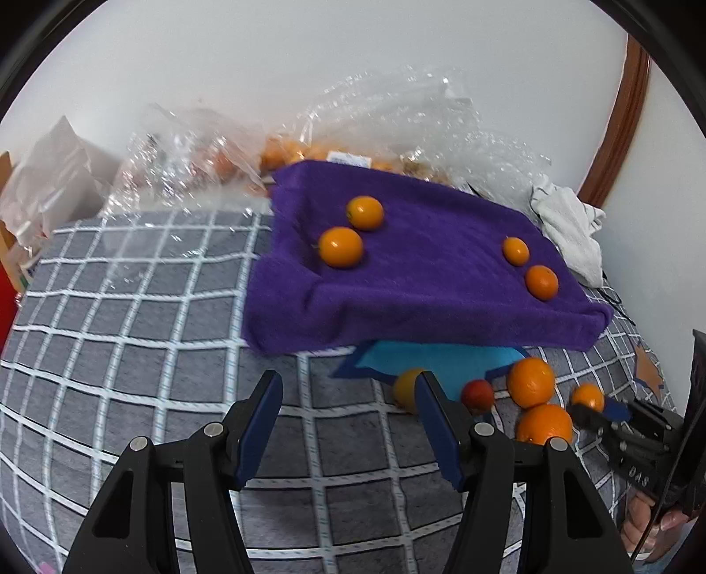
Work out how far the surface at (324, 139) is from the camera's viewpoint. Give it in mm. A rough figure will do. 318
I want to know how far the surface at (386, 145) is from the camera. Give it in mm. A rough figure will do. 347
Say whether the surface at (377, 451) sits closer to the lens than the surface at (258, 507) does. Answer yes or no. No.
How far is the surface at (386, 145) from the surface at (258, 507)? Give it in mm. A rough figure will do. 428
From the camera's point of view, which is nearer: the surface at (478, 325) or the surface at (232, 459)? surface at (232, 459)
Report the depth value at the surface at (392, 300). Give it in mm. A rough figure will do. 156
